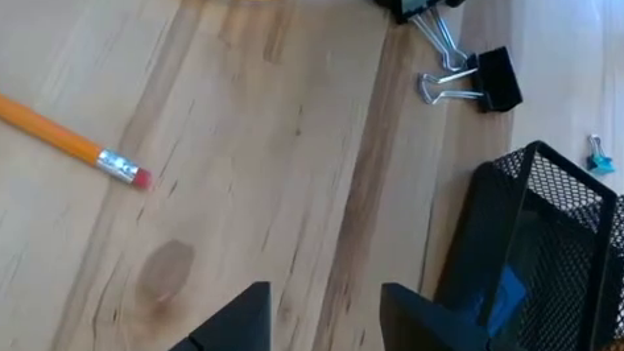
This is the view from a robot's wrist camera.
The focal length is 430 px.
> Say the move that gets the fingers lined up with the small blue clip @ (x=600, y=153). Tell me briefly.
7.0 inches right and 0.3 inches up, roughly.
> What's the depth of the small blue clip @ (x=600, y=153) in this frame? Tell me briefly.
Around 10.2 inches.
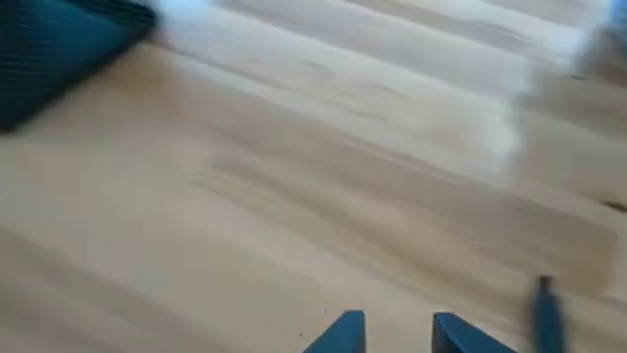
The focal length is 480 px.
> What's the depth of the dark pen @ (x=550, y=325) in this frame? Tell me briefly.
Around 7.1 inches.
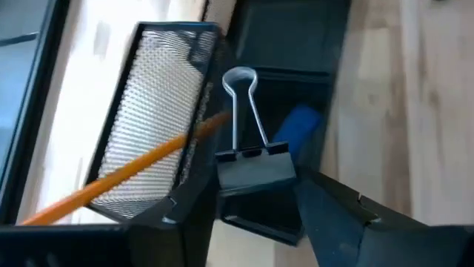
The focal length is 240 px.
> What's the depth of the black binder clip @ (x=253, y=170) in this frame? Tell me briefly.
Around 3.9 inches.
